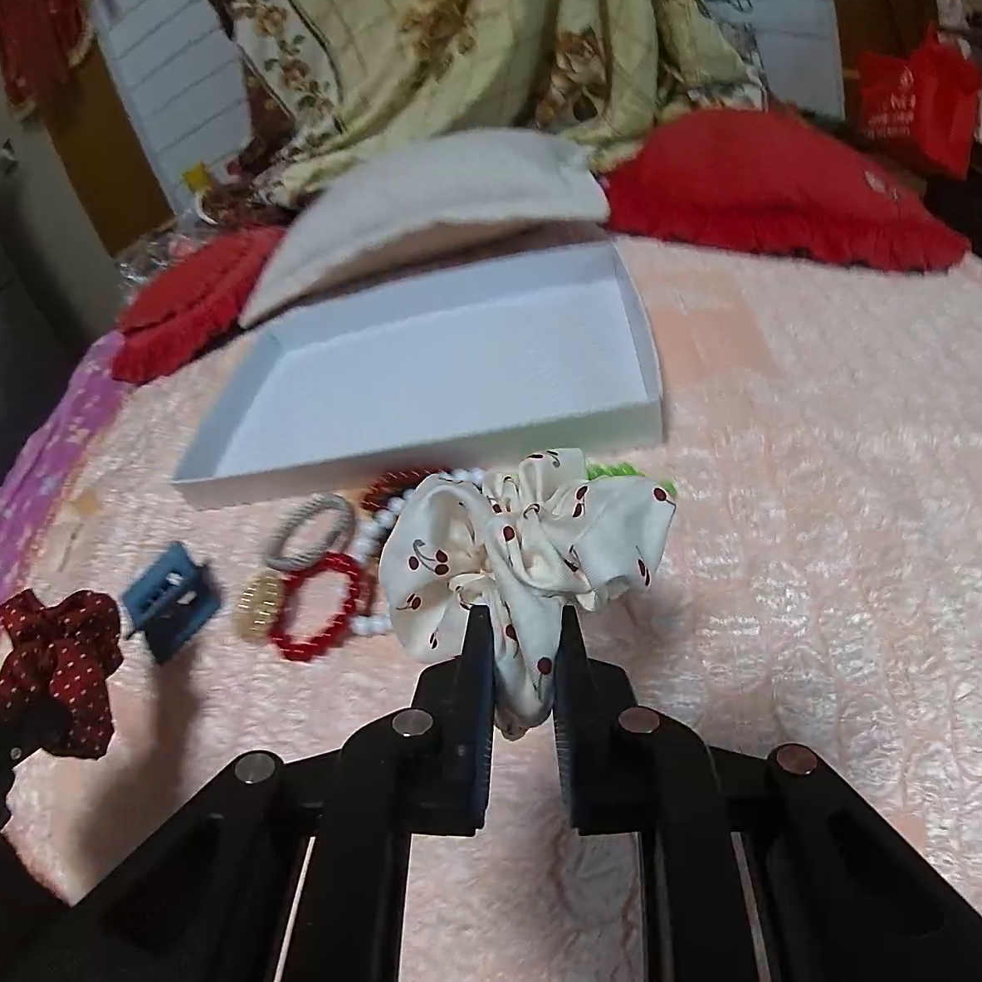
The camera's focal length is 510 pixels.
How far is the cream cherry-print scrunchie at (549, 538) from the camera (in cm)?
13.0
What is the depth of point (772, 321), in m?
0.320
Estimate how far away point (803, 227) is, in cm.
36.2
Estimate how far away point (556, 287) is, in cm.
40.7
